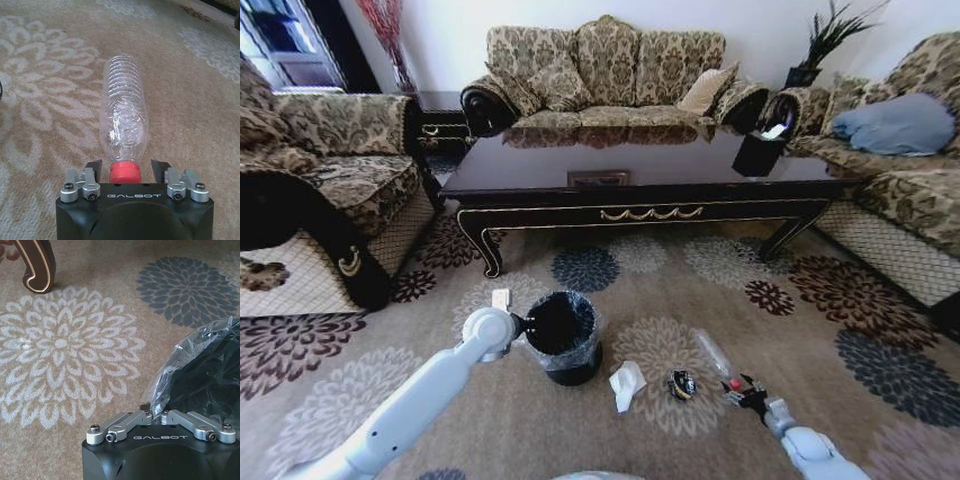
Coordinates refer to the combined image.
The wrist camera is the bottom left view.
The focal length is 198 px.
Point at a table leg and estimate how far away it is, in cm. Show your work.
Location: (36, 267)
Opposite edges: (26, 267), (55, 260)
Apparent size = √((55 - 26)² + (267 - 260)²) = 30 px
Real size ≈ 7.8 cm
Depth = focal length × real size / apparent size = 198 × 7.8 / 30 = 51.5 cm
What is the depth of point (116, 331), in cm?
57.2
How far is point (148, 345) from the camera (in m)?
0.564
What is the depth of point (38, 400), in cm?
44.9
